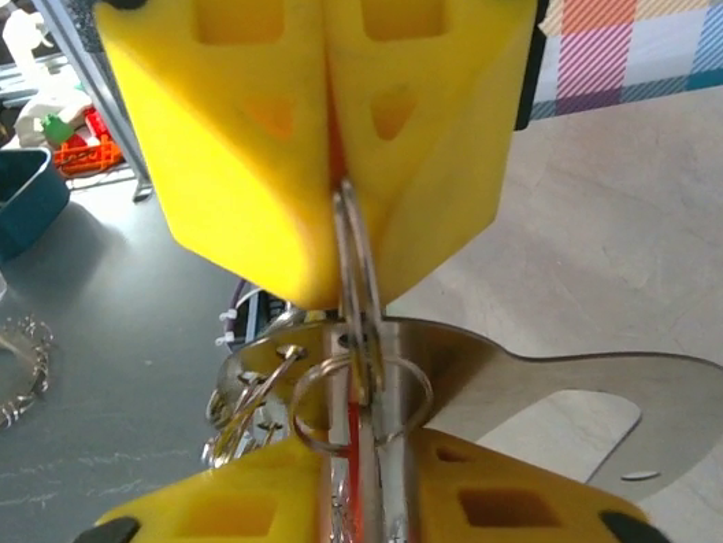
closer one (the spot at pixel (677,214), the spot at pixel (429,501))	the spot at pixel (429,501)
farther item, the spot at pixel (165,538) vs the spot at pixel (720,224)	the spot at pixel (720,224)
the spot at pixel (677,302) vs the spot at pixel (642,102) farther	the spot at pixel (642,102)
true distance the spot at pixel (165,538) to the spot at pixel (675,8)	78 cm
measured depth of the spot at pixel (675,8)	64 cm
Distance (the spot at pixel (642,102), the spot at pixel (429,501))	72 cm
